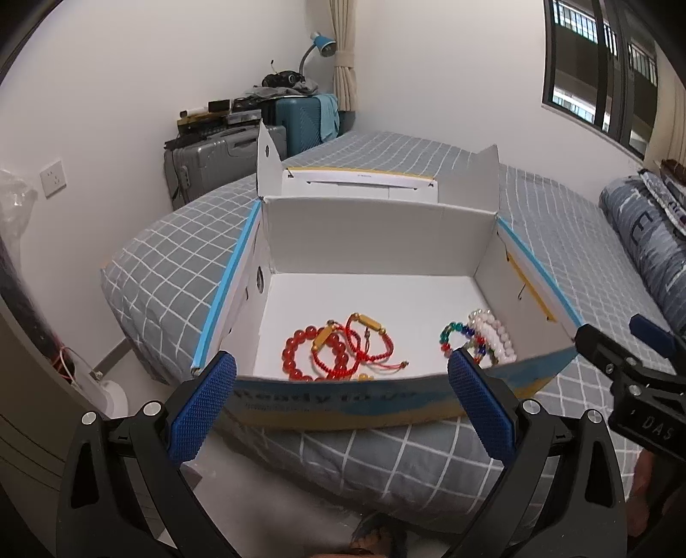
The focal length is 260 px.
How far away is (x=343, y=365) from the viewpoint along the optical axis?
10.41 inches

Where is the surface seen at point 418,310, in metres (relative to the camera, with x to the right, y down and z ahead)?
(0.105, 0.039, 0.342)

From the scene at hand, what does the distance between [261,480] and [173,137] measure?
1199mm

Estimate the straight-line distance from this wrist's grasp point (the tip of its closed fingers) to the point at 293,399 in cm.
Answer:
5.9

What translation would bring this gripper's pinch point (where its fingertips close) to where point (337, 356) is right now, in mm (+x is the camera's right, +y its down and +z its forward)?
(-3, 45, 142)

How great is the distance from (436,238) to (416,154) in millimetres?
837

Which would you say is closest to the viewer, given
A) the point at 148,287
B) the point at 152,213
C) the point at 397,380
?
the point at 397,380

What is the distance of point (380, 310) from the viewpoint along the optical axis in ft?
1.113

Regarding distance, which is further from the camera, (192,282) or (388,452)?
(192,282)

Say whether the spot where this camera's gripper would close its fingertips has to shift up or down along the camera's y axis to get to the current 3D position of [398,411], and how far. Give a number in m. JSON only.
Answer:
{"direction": "down", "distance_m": 0.069}

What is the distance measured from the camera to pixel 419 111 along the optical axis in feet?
3.570

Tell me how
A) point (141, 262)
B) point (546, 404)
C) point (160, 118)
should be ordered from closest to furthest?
point (546, 404) → point (141, 262) → point (160, 118)

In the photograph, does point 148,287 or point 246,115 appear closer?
point 148,287

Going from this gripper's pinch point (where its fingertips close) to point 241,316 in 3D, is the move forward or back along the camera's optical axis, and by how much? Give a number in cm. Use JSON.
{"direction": "forward", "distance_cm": 10.0}

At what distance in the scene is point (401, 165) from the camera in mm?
934

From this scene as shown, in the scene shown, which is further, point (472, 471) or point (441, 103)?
point (441, 103)

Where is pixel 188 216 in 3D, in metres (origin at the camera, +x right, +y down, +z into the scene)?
(-0.332, -0.141, 0.493)

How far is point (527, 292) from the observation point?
266 millimetres

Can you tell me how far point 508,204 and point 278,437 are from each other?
92.6 cm

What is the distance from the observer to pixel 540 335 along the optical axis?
0.782 feet

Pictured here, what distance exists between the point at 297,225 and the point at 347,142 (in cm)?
93.4

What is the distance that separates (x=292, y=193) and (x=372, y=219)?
0.853 feet

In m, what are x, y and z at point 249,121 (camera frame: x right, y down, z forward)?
(-0.354, -0.619, 0.841)

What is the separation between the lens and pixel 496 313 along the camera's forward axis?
334mm

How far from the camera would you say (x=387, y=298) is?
0.357 meters

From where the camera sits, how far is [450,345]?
0.295 meters

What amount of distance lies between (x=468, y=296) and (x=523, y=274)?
0.105 metres
